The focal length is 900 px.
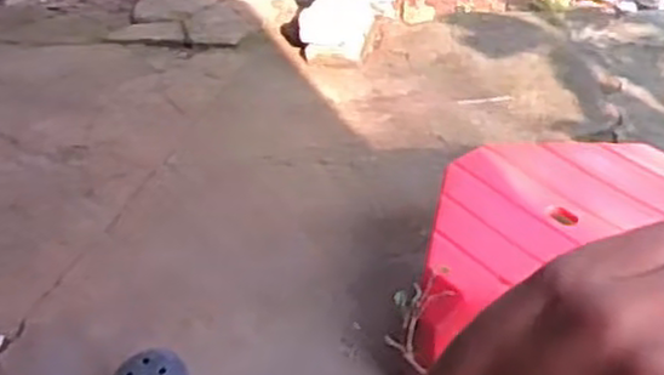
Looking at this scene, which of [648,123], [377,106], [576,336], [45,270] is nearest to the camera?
[576,336]

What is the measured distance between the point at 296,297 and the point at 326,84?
0.59 m

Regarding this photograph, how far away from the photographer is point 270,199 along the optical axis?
136.0 centimetres

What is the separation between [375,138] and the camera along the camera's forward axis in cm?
149.4

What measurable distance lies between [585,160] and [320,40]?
2.860 ft

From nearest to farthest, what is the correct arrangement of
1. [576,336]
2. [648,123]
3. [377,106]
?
[576,336] < [648,123] < [377,106]

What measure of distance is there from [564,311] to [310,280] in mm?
997

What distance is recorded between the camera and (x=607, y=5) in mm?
1902

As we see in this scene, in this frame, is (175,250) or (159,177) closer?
(175,250)

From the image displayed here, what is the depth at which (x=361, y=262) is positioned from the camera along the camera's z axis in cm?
123.5

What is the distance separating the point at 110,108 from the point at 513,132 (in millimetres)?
754

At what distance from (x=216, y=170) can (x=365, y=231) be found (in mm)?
305

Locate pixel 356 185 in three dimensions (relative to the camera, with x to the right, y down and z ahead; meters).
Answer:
(0.038, -0.003, 1.359)

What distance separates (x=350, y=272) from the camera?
122.8 centimetres

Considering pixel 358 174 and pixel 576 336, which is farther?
pixel 358 174

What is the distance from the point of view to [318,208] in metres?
1.33

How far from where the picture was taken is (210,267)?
126.6 cm

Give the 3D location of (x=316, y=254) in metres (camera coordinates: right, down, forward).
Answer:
(-0.020, 0.093, 1.253)

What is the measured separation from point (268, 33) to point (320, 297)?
2.830 feet

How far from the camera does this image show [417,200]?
4.348ft

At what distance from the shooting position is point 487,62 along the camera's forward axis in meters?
1.70

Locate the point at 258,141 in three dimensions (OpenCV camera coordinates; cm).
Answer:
(-12.1, -7.6, 152.2)

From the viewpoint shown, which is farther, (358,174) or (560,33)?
(560,33)
